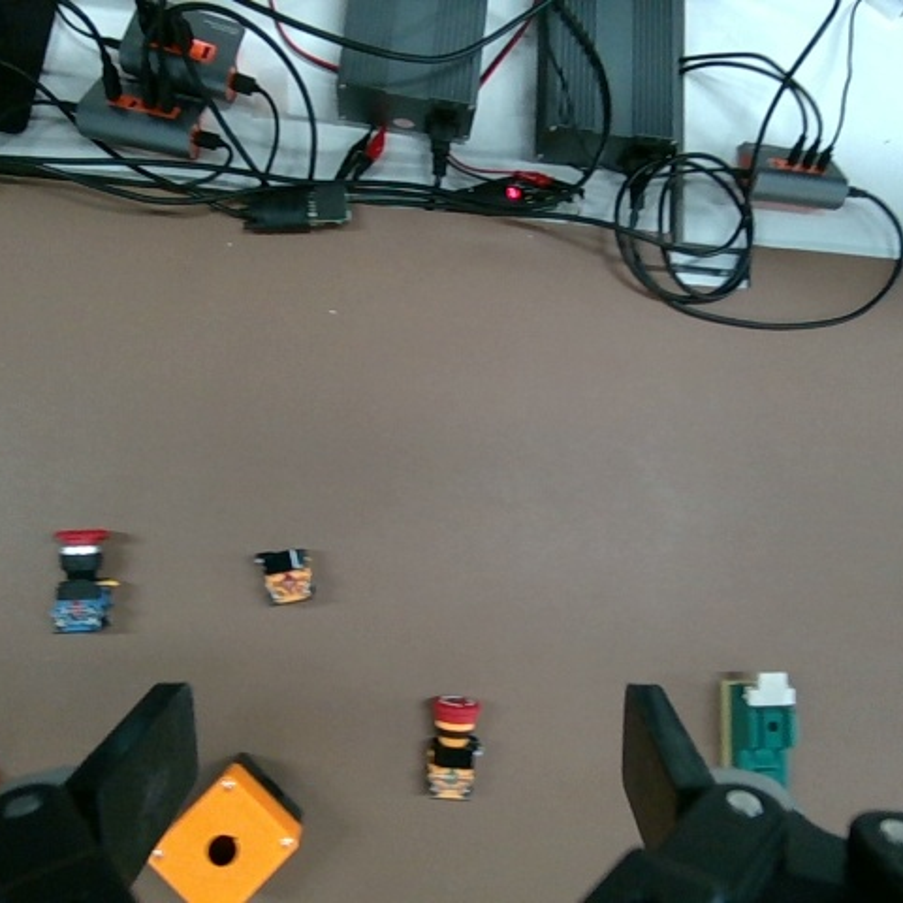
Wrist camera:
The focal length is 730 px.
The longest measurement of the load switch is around 85 millimeters.
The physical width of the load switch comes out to 61 millimeters.
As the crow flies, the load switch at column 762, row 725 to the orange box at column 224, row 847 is 424 millimeters.
